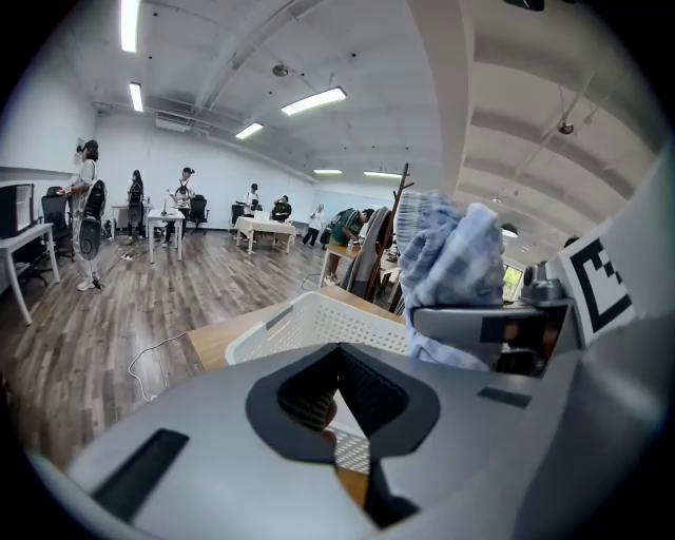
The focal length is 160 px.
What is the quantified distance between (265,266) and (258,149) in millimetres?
3857

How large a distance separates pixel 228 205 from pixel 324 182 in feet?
11.38

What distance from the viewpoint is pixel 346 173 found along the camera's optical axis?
5.24 metres

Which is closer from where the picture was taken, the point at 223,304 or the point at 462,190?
the point at 223,304

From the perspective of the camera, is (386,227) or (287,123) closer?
(386,227)

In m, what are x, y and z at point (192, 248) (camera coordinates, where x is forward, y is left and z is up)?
(2.646, 3.058, 0.406)

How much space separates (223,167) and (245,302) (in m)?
4.49

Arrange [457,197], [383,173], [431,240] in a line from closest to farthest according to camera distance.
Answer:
[431,240], [383,173], [457,197]

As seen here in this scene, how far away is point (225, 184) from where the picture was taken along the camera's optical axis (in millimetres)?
3885

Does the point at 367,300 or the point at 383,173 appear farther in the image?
the point at 383,173

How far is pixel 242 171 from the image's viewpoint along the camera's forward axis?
13.440 feet

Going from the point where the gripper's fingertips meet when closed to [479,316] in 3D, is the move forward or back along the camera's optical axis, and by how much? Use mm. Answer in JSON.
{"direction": "back", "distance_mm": 25}

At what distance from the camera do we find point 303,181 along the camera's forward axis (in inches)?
226.09

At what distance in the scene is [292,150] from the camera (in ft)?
15.17

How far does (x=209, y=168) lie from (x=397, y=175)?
530.2 centimetres

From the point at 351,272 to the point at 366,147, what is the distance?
459.6cm

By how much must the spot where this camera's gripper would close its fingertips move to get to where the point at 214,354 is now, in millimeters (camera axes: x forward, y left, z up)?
(209, 326, -173)

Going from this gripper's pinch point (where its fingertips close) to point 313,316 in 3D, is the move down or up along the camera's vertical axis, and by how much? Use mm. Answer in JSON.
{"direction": "down", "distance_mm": 67}

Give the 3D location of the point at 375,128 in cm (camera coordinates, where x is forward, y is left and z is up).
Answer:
(295.8, -89.9, 327.8)

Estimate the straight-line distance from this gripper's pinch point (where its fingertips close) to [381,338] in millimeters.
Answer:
280

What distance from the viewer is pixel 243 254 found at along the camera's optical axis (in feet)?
10.17

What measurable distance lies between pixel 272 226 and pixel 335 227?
5.721 feet

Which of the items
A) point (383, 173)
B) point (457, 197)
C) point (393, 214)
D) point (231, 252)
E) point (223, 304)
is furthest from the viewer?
point (457, 197)

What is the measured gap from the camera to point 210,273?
6.733 ft

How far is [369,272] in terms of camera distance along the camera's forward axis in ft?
3.93

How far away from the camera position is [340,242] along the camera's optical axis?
8.471ft

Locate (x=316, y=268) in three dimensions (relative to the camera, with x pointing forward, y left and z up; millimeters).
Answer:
(3572, 470, -19)
